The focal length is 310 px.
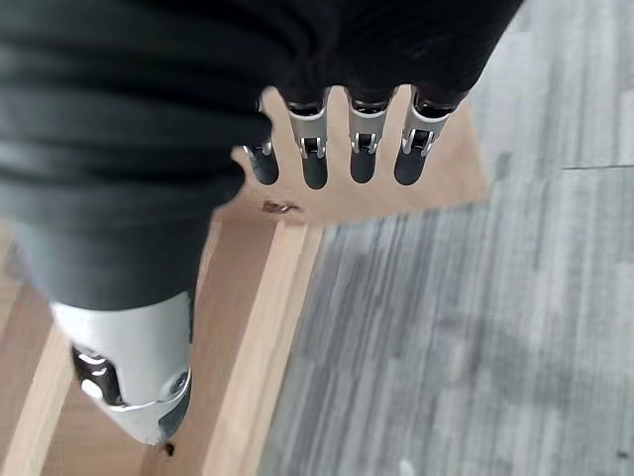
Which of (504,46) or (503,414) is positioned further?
(504,46)

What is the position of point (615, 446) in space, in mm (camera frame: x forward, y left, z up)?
(432, -448, -277)

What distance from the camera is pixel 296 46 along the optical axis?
0.194 feet

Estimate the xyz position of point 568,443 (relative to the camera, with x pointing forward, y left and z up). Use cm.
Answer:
(46.3, -39.9, -28.7)

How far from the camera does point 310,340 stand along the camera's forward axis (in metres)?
0.768

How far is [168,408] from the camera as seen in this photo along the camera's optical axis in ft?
0.258

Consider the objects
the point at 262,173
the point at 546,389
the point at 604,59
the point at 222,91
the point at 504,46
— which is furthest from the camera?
the point at 504,46

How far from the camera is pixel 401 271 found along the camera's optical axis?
0.695 m

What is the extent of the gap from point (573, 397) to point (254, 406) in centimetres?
60.0

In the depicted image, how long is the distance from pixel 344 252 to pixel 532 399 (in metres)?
0.460

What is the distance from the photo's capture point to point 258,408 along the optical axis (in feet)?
2.392

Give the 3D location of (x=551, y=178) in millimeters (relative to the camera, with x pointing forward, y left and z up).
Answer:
(591, -471, 141)

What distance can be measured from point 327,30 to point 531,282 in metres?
0.646

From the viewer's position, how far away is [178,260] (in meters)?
0.060

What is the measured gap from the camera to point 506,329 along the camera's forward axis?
0.554 m

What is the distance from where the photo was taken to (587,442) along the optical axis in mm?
450

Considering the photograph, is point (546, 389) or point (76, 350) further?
point (546, 389)

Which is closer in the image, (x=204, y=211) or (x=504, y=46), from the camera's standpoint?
(x=204, y=211)

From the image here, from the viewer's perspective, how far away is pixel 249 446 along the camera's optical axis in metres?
0.715

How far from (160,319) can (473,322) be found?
25.19 inches

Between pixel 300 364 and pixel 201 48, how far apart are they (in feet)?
2.556

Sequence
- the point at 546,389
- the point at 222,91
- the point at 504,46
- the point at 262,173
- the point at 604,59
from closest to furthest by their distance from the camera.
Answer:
the point at 222,91 → the point at 262,173 → the point at 546,389 → the point at 604,59 → the point at 504,46

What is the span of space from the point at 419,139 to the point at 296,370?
2.345 feet
